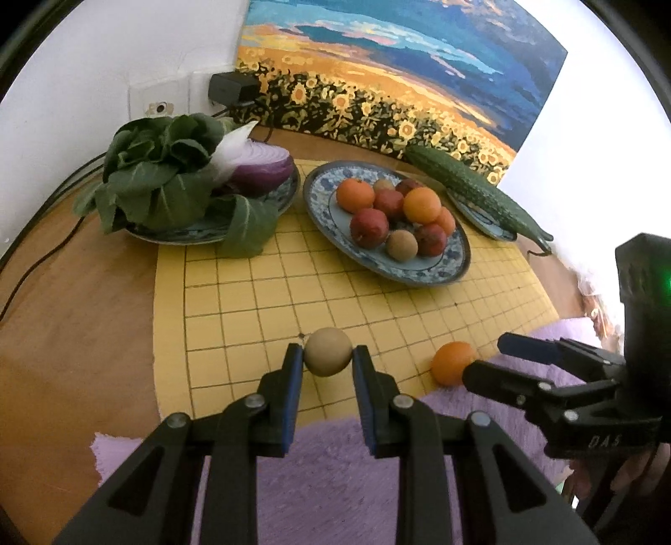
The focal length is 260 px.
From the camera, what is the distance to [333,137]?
0.356 metres

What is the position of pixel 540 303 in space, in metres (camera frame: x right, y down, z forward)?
(0.300, 0.026, 0.260)

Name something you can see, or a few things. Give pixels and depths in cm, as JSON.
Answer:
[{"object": "yellow grid mat", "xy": [252, 294], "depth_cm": 16.4}, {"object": "round tan-brown fruit", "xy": [328, 352], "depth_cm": 11.6}, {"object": "halved red onion", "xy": [262, 168], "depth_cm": 16.5}, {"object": "charger", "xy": [233, 88], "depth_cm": 24.4}]

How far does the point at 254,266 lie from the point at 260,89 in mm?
300

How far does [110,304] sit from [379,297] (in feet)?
0.651

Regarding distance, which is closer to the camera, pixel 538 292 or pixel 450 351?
pixel 450 351

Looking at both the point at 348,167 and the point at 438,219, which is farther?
the point at 348,167

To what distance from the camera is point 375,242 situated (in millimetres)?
195

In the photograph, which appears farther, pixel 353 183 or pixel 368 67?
pixel 368 67

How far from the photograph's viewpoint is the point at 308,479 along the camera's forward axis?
101mm

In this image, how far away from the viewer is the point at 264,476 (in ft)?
0.318

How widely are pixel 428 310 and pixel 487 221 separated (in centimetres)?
24.3

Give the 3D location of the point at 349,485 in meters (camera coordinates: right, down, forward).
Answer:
(0.013, 0.104, 0.102)

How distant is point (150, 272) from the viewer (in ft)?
0.503

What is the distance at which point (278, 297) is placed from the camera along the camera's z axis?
0.553 ft

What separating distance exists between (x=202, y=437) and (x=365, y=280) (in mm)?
159

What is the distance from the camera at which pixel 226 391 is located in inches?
4.91

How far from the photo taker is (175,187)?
0.125m
